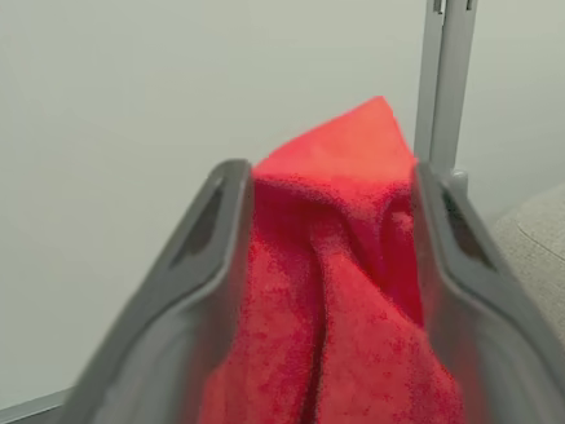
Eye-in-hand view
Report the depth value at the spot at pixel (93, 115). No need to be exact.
~26 in
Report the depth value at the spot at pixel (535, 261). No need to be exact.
~22 in
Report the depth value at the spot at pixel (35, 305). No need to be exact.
~28 in
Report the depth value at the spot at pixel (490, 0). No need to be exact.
~31 in
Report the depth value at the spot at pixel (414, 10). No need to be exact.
~30 in
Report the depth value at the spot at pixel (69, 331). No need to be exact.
~30 in
